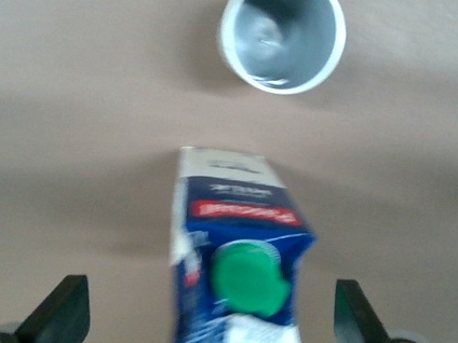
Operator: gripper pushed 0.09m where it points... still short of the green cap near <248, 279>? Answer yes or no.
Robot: No.
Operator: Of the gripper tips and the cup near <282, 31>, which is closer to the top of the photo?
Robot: The cup near <282, 31>.
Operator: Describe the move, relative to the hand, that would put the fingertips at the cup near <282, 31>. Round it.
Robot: Right: 0.05m; up: 0.14m; forward: 0.23m.
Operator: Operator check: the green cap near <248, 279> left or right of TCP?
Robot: Right.
